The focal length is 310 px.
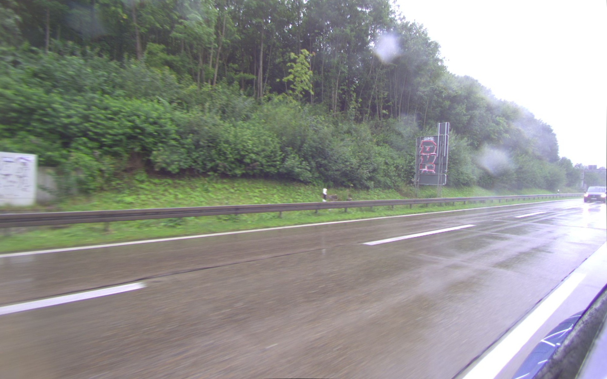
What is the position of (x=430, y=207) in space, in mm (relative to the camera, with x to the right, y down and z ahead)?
(8128, 1312, 19488)

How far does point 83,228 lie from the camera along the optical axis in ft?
27.8

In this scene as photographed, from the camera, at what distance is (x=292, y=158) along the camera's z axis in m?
18.5

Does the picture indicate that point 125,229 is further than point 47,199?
No

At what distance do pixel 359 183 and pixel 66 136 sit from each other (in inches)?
646

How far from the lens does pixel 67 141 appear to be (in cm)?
1239

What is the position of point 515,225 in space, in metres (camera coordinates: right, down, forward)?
(8.39, 1.49, 12.19)

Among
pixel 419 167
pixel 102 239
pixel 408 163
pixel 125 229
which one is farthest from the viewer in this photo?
pixel 408 163

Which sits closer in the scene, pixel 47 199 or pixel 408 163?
pixel 47 199

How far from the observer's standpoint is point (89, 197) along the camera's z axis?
1147cm

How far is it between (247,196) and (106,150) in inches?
247

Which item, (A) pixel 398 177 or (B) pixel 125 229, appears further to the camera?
(A) pixel 398 177

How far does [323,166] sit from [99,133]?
40.7ft

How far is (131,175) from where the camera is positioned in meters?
13.3

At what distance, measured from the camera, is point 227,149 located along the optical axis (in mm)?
15823

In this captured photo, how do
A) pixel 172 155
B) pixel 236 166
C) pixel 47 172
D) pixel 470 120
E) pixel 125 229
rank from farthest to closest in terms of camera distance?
pixel 470 120
pixel 236 166
pixel 172 155
pixel 47 172
pixel 125 229

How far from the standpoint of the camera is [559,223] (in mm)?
13290

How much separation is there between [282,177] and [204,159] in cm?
502

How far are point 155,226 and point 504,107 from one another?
6375 cm

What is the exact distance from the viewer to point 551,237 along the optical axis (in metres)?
9.30

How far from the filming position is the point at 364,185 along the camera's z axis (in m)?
22.7

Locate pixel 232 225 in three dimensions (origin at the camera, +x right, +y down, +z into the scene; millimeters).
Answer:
(-2259, 1285, 10598)

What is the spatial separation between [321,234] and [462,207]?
52.9 feet
